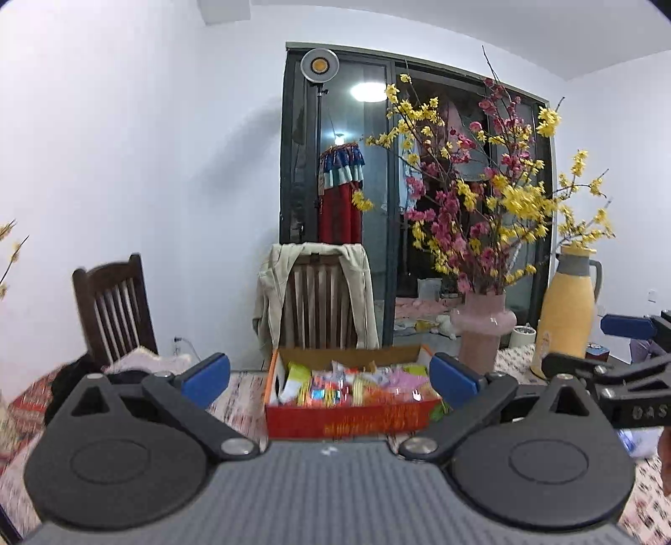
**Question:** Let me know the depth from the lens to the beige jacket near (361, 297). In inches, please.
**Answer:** Its depth is about 54.0 inches.

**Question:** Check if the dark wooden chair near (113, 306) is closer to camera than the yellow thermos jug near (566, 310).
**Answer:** No.

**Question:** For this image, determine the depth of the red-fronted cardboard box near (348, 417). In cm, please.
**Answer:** Roughly 43.1 centimetres.

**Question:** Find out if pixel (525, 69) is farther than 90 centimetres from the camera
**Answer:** Yes.

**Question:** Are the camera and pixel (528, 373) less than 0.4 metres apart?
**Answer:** No.

